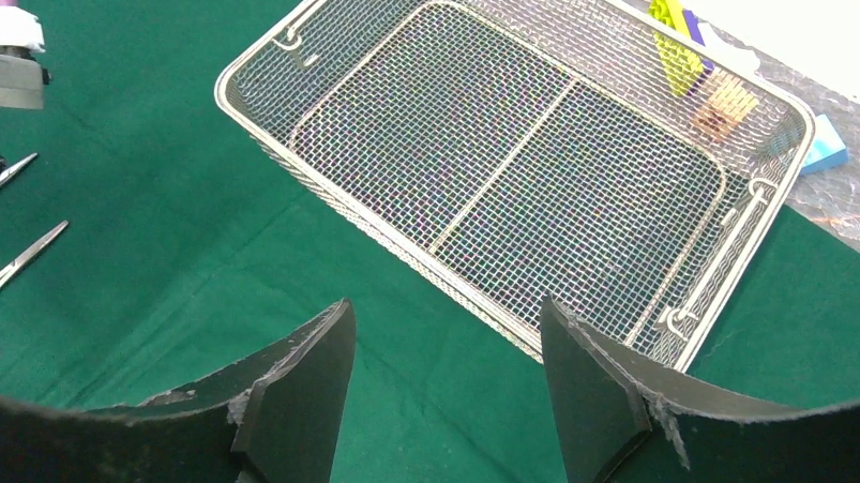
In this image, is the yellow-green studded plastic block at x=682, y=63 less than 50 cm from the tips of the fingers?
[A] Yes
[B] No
[A] Yes
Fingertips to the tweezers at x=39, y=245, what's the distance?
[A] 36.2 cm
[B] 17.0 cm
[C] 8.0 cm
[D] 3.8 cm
[A] 36.2 cm
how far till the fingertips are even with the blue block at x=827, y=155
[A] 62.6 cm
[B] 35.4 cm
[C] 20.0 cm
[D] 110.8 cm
[C] 20.0 cm
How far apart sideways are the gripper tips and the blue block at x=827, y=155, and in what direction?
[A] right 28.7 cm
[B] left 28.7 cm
[A] right 28.7 cm
